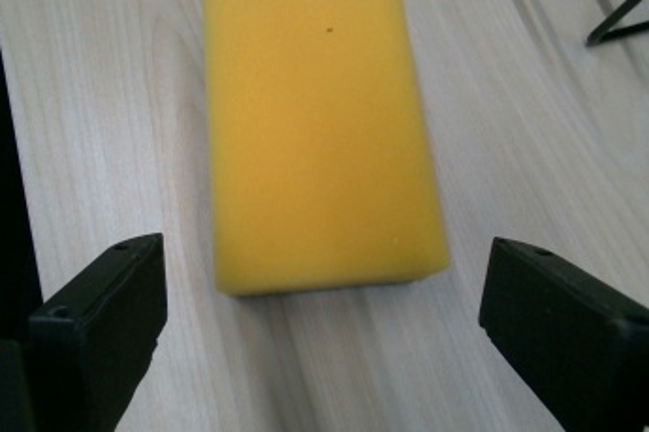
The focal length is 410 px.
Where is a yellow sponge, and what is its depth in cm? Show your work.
Location: (326, 215)
Endpoints: (211, 148), (426, 135)
Size in pixels = √((426 - 211)² + (148 - 135)²) = 215 px
Actual size ≈ 6.7 cm
Depth = focal length · actual size / size in pixels = 410 · 6.7 / 215 = 12.8 cm
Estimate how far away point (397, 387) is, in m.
0.143
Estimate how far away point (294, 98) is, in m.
0.130
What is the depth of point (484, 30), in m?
0.175
